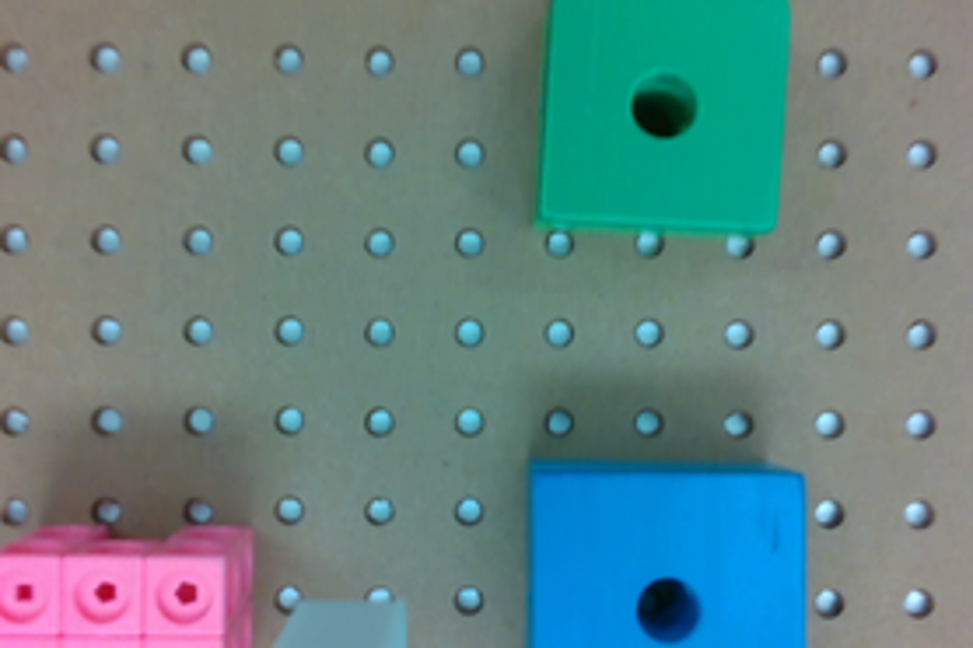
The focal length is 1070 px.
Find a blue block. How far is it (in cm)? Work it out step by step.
Position in the image: (666, 572)
Endpoints: (530, 605), (803, 605)
Apparent size = 803 - 530 = 273 px
Real size ~ 6.9 cm
Depth = focal length * real size / apparent size = 1070 * 6.9 / 273 = 27.0 cm
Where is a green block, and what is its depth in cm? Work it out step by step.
Position in the image: (663, 124)
Endpoints: (545, 103), (783, 114)
Apparent size = sqrt((783 - 545)**2 + (114 - 103)**2) = 238 px
Real size ~ 6.0 cm
Depth = focal length * real size / apparent size = 1070 * 6.0 / 238 = 27.0 cm
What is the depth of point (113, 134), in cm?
30.0
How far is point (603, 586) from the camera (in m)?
0.271
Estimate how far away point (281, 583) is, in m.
0.302
